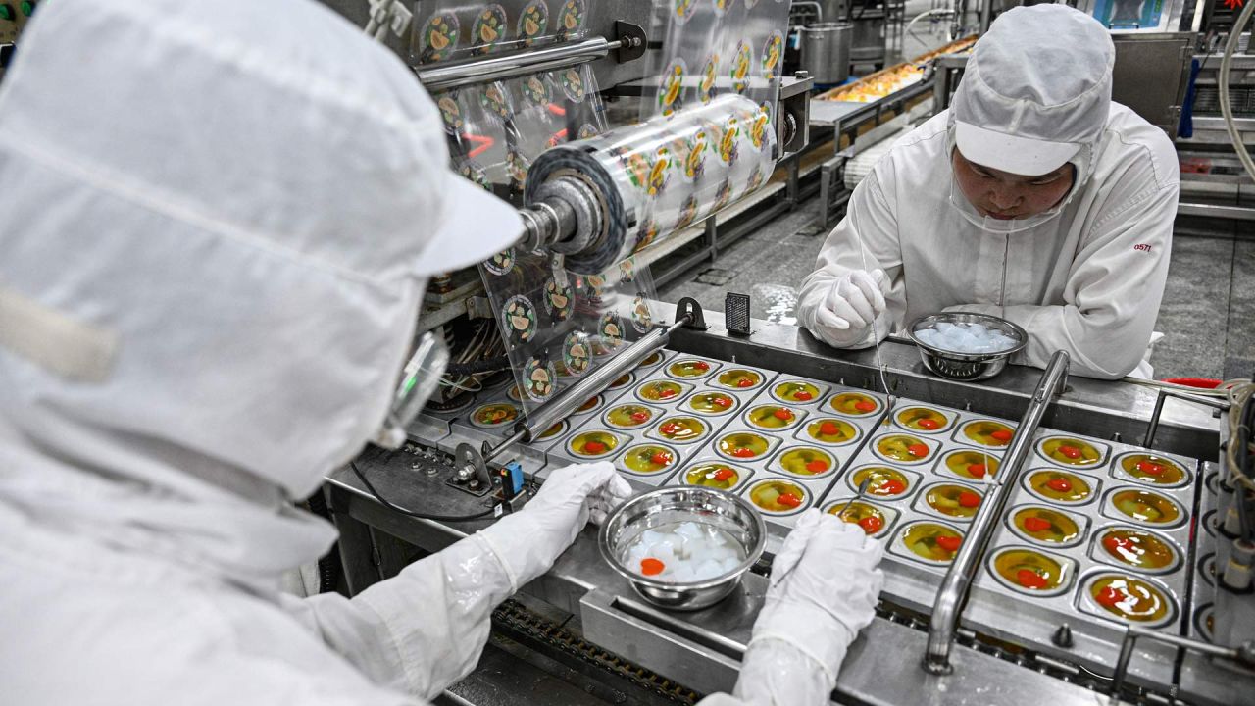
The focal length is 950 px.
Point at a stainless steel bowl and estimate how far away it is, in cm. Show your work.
Pixel: (680, 513)
Endpoints: (597, 543), (766, 535)
Size in pixels = √((766 − 597)² + (543 − 535)²) = 169 px
Actual size ≈ 20.8 cm
Distance = focal length × actual size / size in pixels = 950 × 20.8 / 169 = 116.9 cm
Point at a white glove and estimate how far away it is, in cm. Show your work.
Pixel: (812, 611)
Endpoints: (772, 701), (847, 523)
Size in pixels = √((847 − 772)² + (701 − 523)²) = 193 px
Actual size ≈ 20.5 cm
Distance = focal length × actual size / size in pixels = 950 × 20.5 / 193 = 100.9 cm
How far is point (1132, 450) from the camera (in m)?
1.329
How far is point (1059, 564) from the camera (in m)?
1.122
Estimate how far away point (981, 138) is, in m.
1.434
